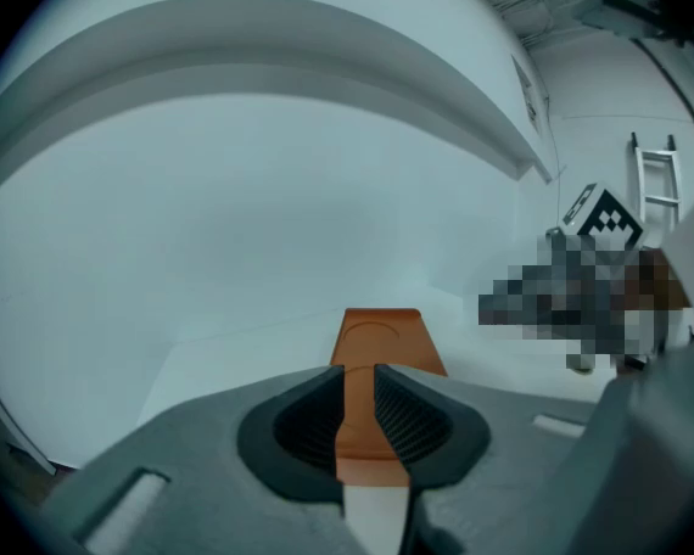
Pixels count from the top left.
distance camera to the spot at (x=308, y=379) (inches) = 3.2
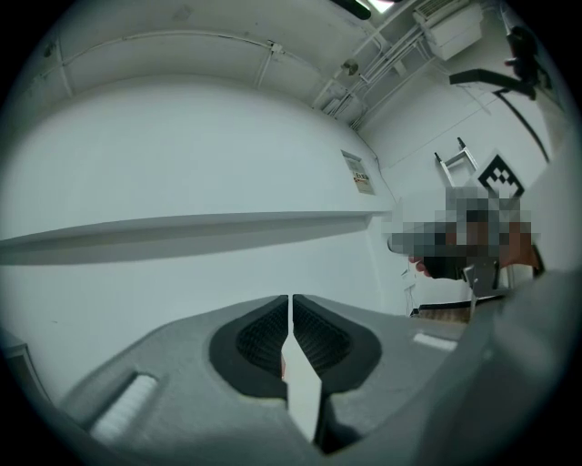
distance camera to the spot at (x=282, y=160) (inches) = 32.7
